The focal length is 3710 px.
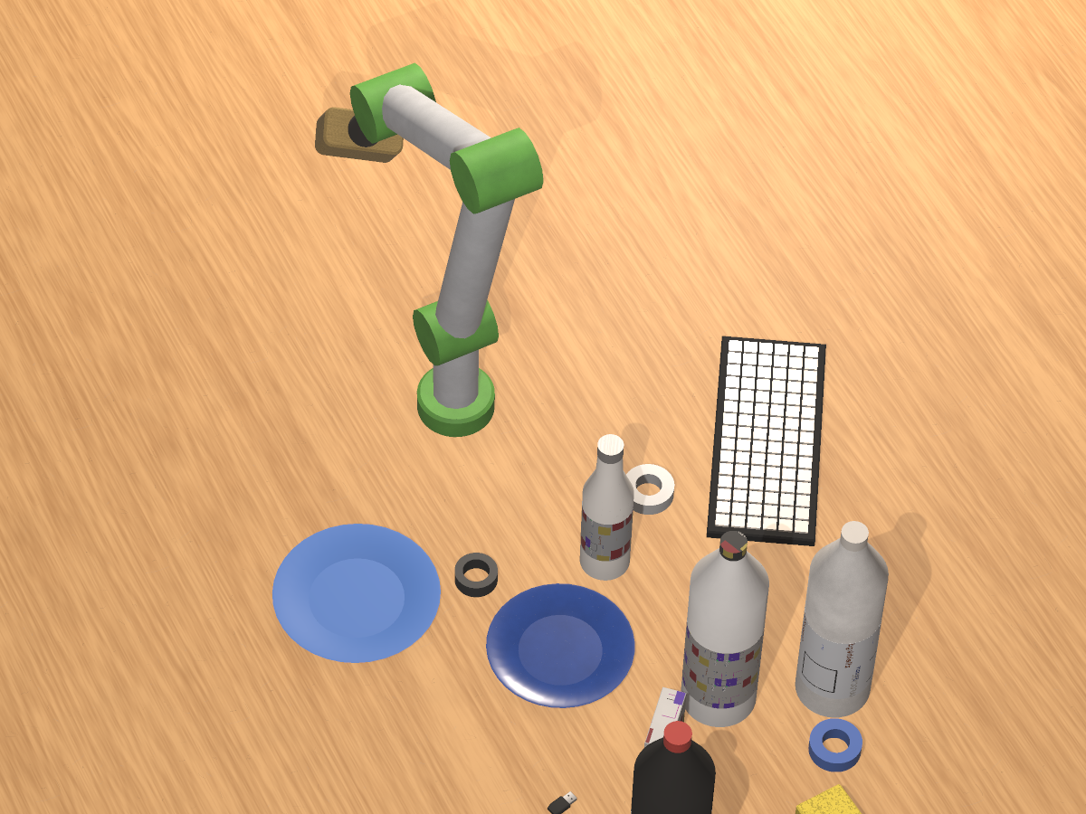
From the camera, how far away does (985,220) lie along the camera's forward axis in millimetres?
4758

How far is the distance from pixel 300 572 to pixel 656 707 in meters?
0.476

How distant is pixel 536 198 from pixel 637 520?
520mm

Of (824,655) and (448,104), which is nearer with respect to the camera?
(824,655)

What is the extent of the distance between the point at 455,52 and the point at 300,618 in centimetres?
92.4

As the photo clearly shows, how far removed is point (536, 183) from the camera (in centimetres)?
405.7

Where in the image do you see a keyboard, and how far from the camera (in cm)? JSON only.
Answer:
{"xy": [767, 440], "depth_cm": 452.2}

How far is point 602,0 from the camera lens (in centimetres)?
497.9

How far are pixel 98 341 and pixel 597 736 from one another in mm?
840

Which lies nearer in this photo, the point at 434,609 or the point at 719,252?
the point at 434,609

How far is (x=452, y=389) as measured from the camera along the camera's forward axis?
4487 millimetres

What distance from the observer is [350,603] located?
4.380m

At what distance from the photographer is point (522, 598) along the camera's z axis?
4.378m

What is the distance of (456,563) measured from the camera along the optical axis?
439.9 centimetres

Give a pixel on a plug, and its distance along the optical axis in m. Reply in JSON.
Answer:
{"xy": [562, 803], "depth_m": 4.217}

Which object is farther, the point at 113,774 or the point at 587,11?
the point at 587,11

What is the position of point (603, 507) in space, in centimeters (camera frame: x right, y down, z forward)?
(7.0, 11.7, 429.8)

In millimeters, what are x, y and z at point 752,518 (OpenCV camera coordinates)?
(251, 134, 4448)

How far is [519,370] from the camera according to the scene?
4599mm
